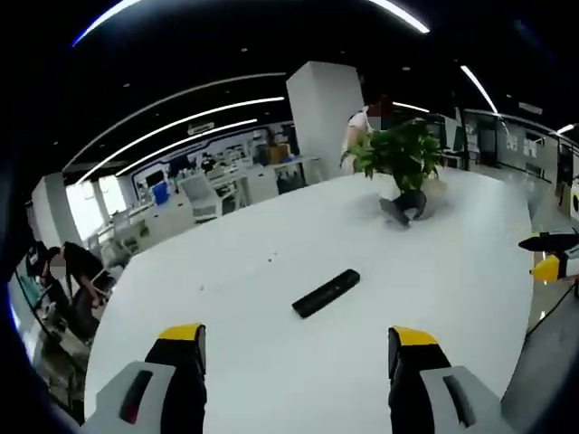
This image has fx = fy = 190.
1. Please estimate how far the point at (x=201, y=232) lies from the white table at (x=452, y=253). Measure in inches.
38.1
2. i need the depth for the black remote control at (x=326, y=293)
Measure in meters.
0.350
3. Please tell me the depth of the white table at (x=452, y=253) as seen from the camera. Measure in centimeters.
35.5
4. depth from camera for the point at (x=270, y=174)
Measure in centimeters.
256.8
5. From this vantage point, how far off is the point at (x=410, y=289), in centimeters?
31.3
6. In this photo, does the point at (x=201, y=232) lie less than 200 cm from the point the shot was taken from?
yes
